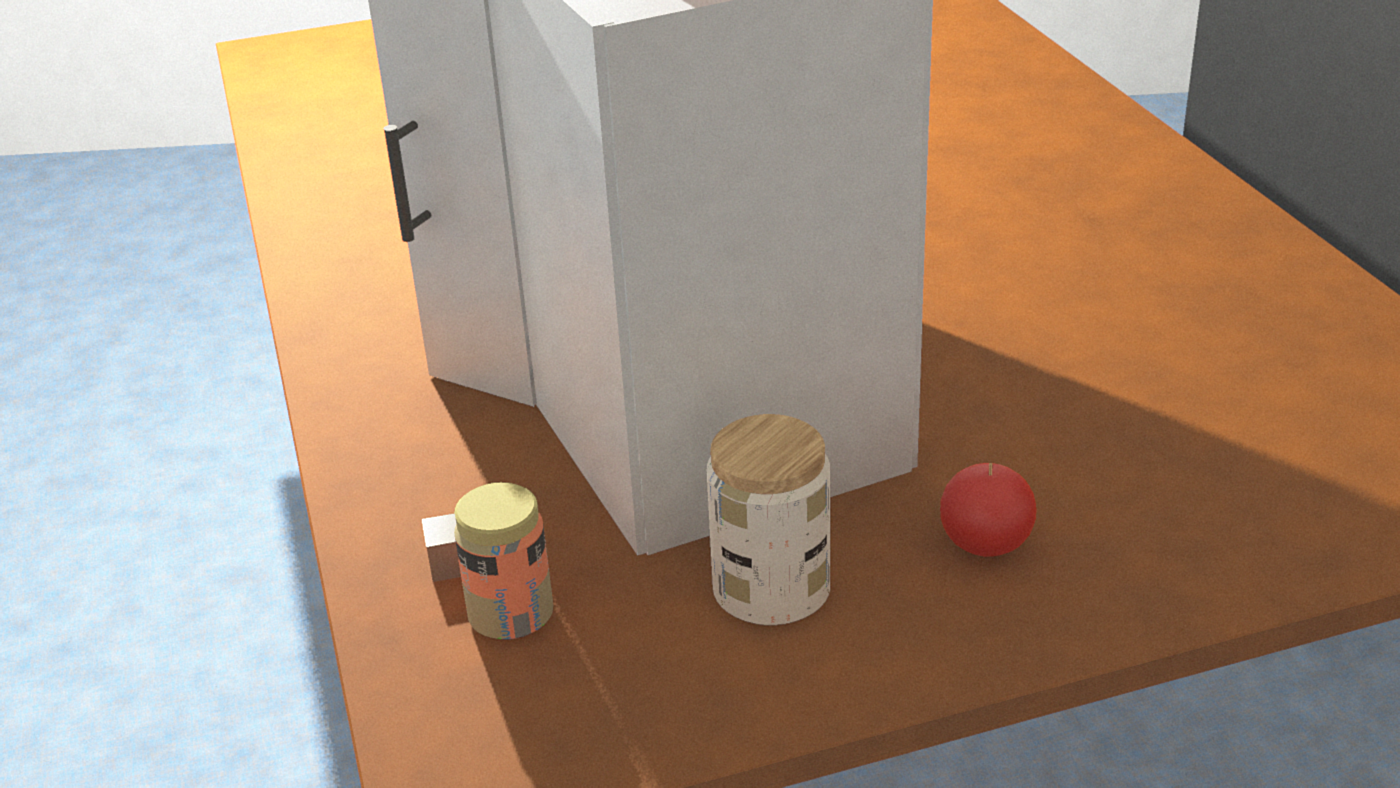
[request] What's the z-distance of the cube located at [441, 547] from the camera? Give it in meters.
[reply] 1.29
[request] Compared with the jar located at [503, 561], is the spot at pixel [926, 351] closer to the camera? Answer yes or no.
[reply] No
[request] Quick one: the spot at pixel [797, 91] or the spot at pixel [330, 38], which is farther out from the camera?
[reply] spot at pixel [330, 38]
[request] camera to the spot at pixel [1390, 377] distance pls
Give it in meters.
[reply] 1.48
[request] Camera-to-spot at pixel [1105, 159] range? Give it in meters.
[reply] 1.86
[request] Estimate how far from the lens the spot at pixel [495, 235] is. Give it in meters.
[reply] 1.41
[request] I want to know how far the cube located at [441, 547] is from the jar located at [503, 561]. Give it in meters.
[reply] 0.11
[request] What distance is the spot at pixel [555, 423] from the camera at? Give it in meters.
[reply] 1.46
